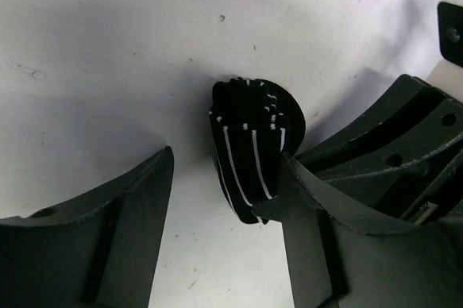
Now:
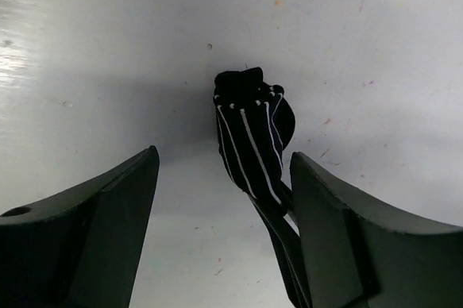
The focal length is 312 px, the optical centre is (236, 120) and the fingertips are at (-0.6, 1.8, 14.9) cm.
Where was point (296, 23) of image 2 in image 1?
[306, 4]
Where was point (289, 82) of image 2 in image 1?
[291, 69]
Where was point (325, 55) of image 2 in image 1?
[325, 44]
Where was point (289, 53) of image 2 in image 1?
[296, 36]
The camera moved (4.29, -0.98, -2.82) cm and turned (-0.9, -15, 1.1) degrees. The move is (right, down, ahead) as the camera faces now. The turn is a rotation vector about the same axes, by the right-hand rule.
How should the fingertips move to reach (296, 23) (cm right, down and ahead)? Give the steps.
In image 1: (306, 4)
Lens distortion: small
Corrected for the turn = (306, 4) rotated by (0.9, 15, -1.1) degrees = (398, -16)
Shift in x = 398 - 296 = 102 px
Pixels from centre = 398 - 236 = 162 px
Depth = (focal length × move right - pixels from centre × move ahead) / shift = (312 × 4.29 - 162 × (-2.82)) / 102 = (1338.48 - (-456.84)) / 102 = 1795.32 / 102 = 17.6 cm
Right of the camera = (x - centre x) × depth / focal length = (296 - 236) × 17.6 / 312 = 3.4 cm
Down from the camera = (y - centre y) × depth / focal length = (23 - 120) × 17.6 / 312 = -5.5 cm
Offset = (right, down, depth) - fingertips = (3.4, -5.5, 17.6) - (-0.6, 1.8, 14.9) = (4.0, -7.3, 2.7) cm
Between the fingers? no
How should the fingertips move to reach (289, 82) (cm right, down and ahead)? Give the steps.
In image 1: (291, 69)
Lens distortion: small
Corrected for the turn = (291, 69) rotated by (0.9, 15, -1.1) degrees = (381, 57)
Shift in x = 381 - 289 = 92 px
Pixels from centre = 381 - 236 = 145 px
Depth = (focal length × move right - pixels from centre × move ahead) / shift = (312 × 4.29 - 145 × (-2.82)) / 92 = (1338.48 - (-408.9)) / 92 = 1747.38 / 92 = 19.0 cm
Right of the camera = (x - centre x) × depth / focal length = (289 - 236) × 19.0 / 312 = 3.2 cm
Down from the camera = (y - centre y) × depth / focal length = (82 - 120) × 19.0 / 312 = -2.3 cm
Offset = (right, down, depth) - fingertips = (3.2, -2.3, 19.0) - (-0.6, 1.8, 14.9) = (3.8, -4.1, 4.1) cm
Between the fingers? no
